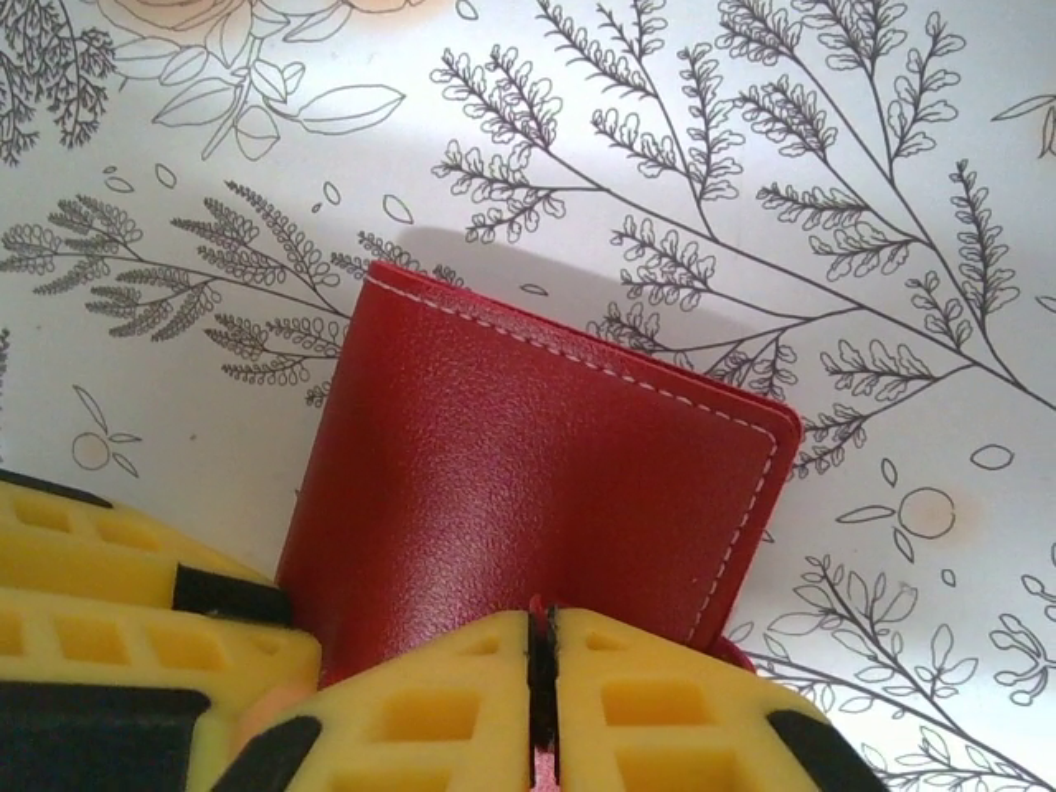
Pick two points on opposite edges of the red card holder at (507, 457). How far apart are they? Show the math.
Physical size ≈ 7.4 cm
Opposite edges: (310, 457), (731, 603)
Size in the image = sqrt((731 - 310)^2 + (603 - 457)^2) = 446 px
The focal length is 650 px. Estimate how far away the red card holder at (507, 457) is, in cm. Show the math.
Depth = focal length * physical size / size in the image = 650 * 7.4 / 446 = 10.8 cm
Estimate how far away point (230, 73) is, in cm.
12.1
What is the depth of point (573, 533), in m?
0.10
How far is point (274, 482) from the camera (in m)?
0.13
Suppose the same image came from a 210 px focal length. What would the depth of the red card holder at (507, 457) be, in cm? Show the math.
Depth = focal length * physical size / size in the image = 210 * 7.4 / 446 = 3.5 cm
